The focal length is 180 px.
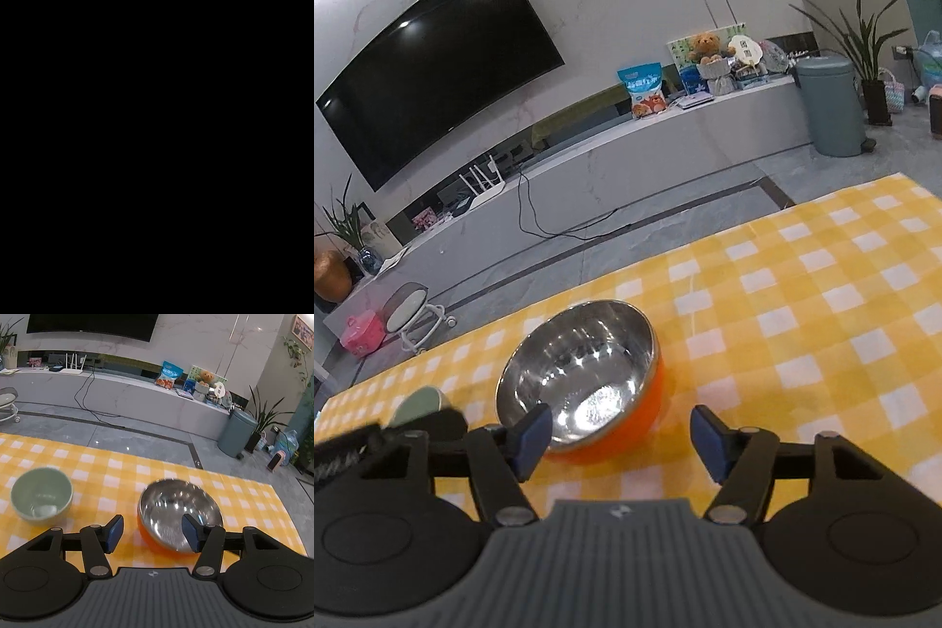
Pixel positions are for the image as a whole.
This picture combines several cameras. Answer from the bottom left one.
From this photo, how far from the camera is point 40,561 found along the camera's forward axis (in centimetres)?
5.4

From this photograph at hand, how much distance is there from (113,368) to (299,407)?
222.1cm

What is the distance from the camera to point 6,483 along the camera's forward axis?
0.239 metres

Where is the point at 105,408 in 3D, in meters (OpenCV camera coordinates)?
(-0.425, -0.519, 1.394)

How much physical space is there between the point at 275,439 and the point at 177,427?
1406mm

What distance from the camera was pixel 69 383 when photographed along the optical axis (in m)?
1.209

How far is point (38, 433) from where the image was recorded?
0.977m

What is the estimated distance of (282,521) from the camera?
0.390 m

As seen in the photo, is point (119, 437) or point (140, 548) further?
point (119, 437)

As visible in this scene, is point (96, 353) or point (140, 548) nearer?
point (140, 548)

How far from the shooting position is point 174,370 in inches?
55.76

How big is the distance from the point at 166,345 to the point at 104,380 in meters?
0.625

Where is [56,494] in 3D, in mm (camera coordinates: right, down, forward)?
(-152, 35, 242)

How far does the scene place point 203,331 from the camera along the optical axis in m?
1.195

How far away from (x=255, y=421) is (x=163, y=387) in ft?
2.768

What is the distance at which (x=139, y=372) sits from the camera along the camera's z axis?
145.4 cm

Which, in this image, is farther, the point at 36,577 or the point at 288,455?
the point at 288,455
